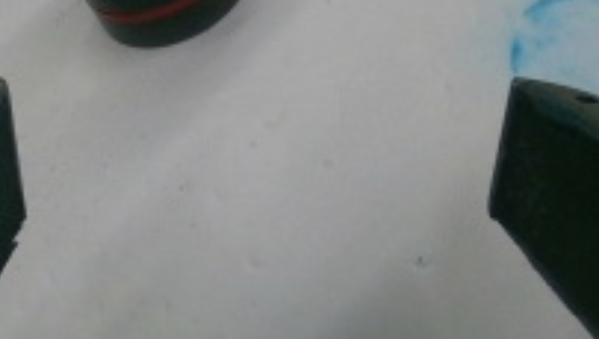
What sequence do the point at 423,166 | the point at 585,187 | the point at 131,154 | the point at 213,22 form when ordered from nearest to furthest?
1. the point at 585,187
2. the point at 423,166
3. the point at 131,154
4. the point at 213,22

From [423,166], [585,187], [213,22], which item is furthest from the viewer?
[213,22]

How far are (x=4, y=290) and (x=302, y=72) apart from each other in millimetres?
97

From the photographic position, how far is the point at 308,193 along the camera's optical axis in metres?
0.155

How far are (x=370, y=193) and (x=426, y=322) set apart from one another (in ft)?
0.108

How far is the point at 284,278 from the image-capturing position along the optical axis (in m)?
0.143

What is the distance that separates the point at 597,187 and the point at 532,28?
9.2cm

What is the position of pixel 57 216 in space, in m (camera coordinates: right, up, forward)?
(-0.065, -0.013, 0.166)

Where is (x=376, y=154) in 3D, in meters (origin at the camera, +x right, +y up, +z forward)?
(0.018, 0.004, 0.157)

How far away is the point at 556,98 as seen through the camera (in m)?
0.096

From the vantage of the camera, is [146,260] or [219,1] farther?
[219,1]

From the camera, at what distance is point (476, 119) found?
0.156 metres

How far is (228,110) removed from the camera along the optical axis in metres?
0.174

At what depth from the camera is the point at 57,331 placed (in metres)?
0.147

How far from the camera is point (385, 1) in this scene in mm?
184

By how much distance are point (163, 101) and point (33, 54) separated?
60mm

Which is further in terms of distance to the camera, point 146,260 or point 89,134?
point 89,134

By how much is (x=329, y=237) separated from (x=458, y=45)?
6.3 cm

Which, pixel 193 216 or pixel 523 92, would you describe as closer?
pixel 523 92

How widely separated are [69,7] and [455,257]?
0.158 meters

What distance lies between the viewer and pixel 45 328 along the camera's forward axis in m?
0.148

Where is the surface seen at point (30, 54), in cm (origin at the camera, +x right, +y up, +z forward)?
(-9.1, 3.9, 20.8)

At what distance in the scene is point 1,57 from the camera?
0.210m
